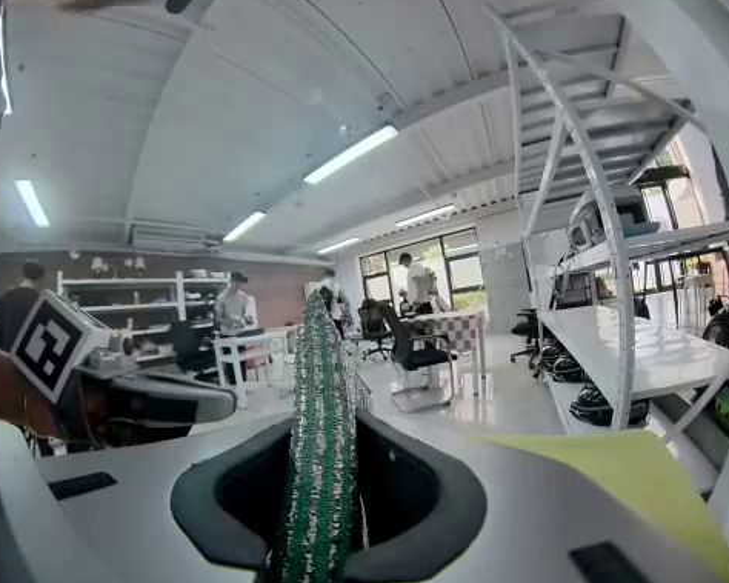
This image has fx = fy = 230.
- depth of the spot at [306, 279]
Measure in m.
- Roughly 5.394 m.
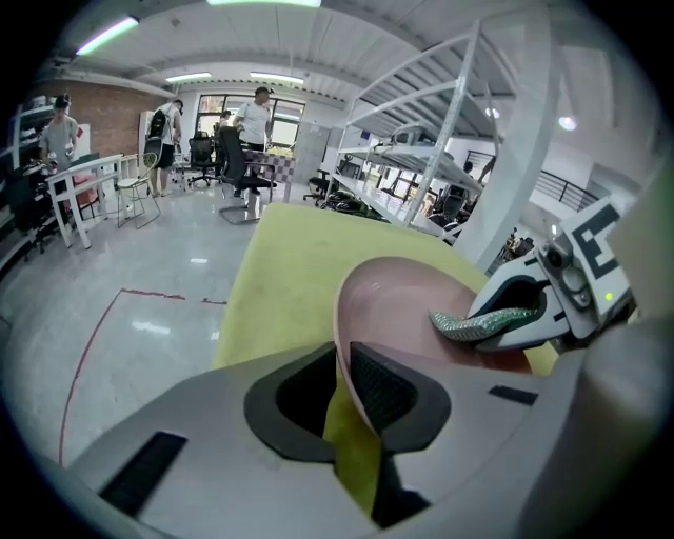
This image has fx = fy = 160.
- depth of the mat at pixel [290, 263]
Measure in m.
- Roughly 0.201 m.
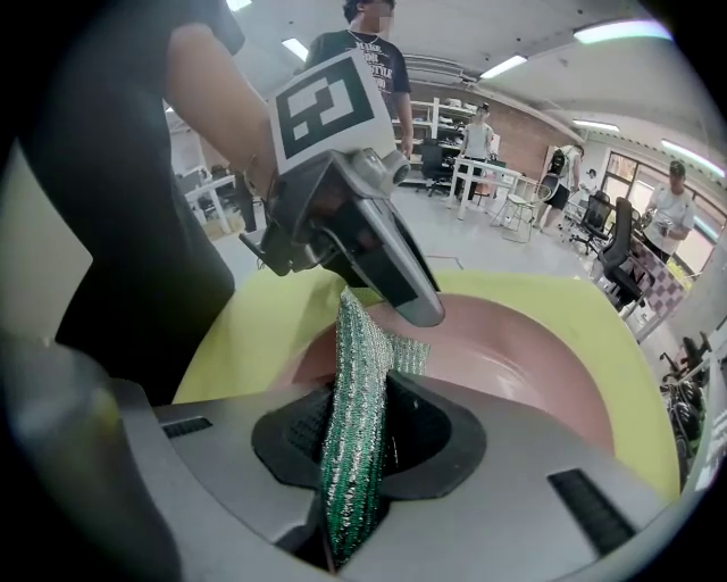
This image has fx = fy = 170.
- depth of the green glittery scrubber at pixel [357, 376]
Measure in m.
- Roughly 0.078 m.
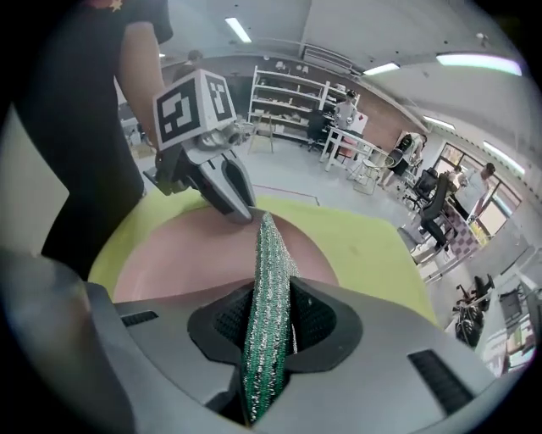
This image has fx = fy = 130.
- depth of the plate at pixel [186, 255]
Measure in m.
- Roughly 0.151 m.
